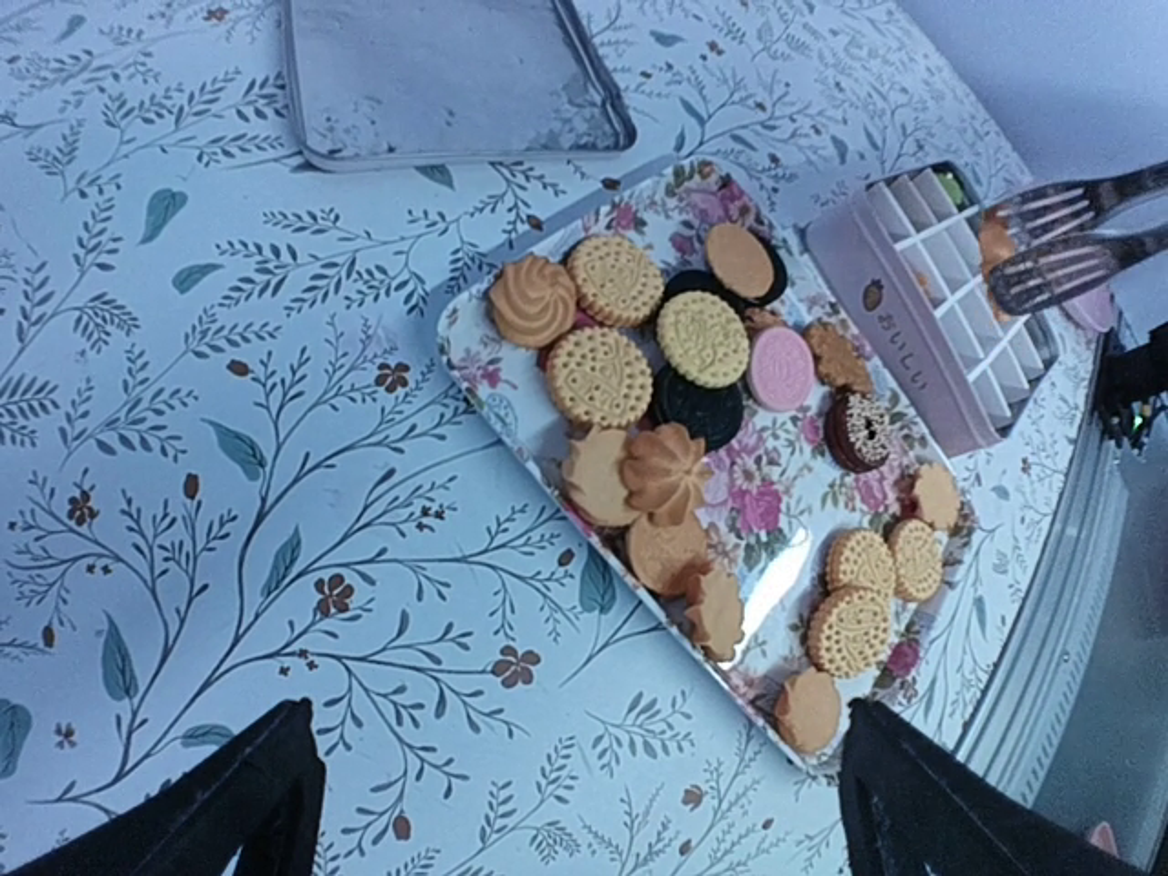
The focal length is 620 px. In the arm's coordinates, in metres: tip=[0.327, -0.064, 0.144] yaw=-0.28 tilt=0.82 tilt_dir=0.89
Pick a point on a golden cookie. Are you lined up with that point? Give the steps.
Golden cookie: at (703, 338)
Spot straight below the gripper: (439, 668)
Offset right in the picture ≈ 0.110 m
Offset up in the picture ≈ 0.143 m
Picture right, in the arm's axes = (cos(yaw), sin(yaw)) = (cos(-0.28), sin(-0.28)) = (0.961, -0.276)
Picture up, in the arm's axes = (-sin(yaw), cos(yaw)) = (0.276, 0.961)
Move = offset right × picture right + offset up × picture up = 0.110 × (0.961, -0.276) + 0.143 × (0.276, 0.961) = (0.145, 0.107) m
New position = tip + move = (0.327, -0.064) + (0.145, 0.107) = (0.472, 0.043) m
Distance to move = √(0.145² + 0.107²) = 0.180 m
Lined up (within 0.02 m)? 0.180 ≥ 0.02, so no
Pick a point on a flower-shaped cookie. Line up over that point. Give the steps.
Flower-shaped cookie: at (667, 473)
Spot straight below the gripper: (439, 668)
Offset right in the picture ≈ 0.085 m
Offset up in the picture ≈ 0.077 m
Picture right, in the arm's axes = (cos(yaw), sin(yaw)) = (cos(-0.28), sin(-0.28)) = (0.961, -0.276)
Picture up, in the arm's axes = (-sin(yaw), cos(yaw)) = (0.276, 0.961)
Move = offset right × picture right + offset up × picture up = 0.085 × (0.961, -0.276) + 0.077 × (0.276, 0.961) = (0.103, 0.051) m
New position = tip + move = (0.327, -0.064) + (0.103, 0.051) = (0.430, -0.013) m
Distance to move = √(0.103² + 0.051²) = 0.115 m
Lined up already (within 0.02 m)? 0.115 ≥ 0.02, so no
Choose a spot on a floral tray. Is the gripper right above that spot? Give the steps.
Floral tray: at (780, 497)
Spot straight below the gripper: (439, 668)
Offset right in the picture ≈ 0.164 m
Offset up in the picture ≈ 0.076 m
Picture right, in the arm's axes = (cos(yaw), sin(yaw)) = (cos(-0.28), sin(-0.28)) = (0.961, -0.276)
Picture up, in the arm's axes = (-sin(yaw), cos(yaw)) = (0.276, 0.961)
Move = offset right × picture right + offset up × picture up = 0.164 × (0.961, -0.276) + 0.076 × (0.276, 0.961) = (0.179, 0.028) m
New position = tip + move = (0.327, -0.064) + (0.179, 0.028) = (0.506, -0.036) m
Distance to move = √(0.179² + 0.028²) = 0.181 m
Lined up (within 0.02 m)? 0.181 ≥ 0.02, so no
